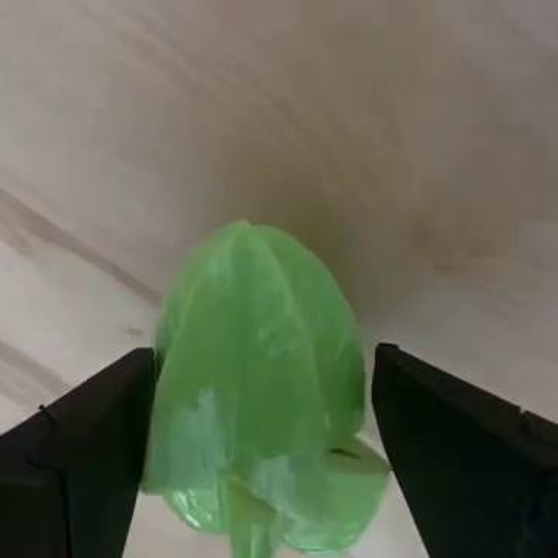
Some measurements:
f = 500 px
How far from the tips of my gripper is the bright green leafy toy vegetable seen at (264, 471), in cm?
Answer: My estimate: 2.4 centimeters.
